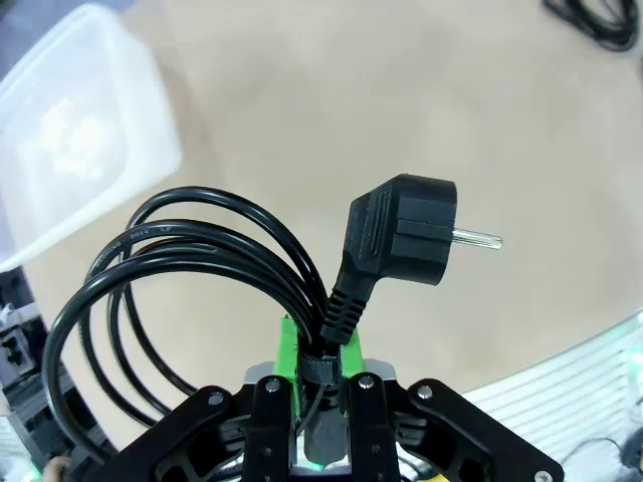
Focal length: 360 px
Prompt: How far does the camera sit from point <86, 169>?
Response: Approximately 0.399 metres

Prompt: How far away does point <11, 313> sit from the point where this was shot?
Response: Approximately 1.028 metres

Prompt: Please report the distance between the lens and point <304, 194>.
Response: Approximately 0.369 metres

